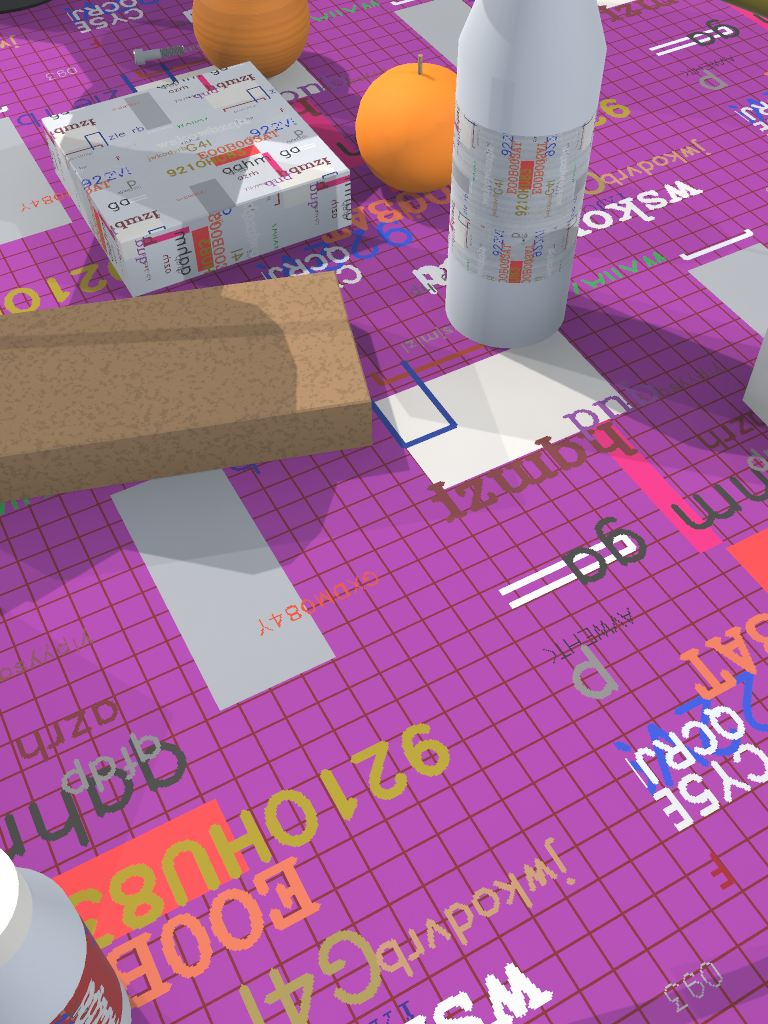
Q: Work out which of the box at pixel column 197, row 176 and the bolt at pixel column 156, row 54 is closer to the camera. Answer in a sentence.
A: It looks like the box is nearer.
Q: Could you estimate how far the spot at pixel column 243, row 195 is from the camera? A rough figure will do. Tell me briefly.
A: Approximately 22 in.
Q: Give me the range from the camera to the spot at pixel column 450, row 315. A rough figure will do. Tell me briefly.
A: Depth: 22 in.
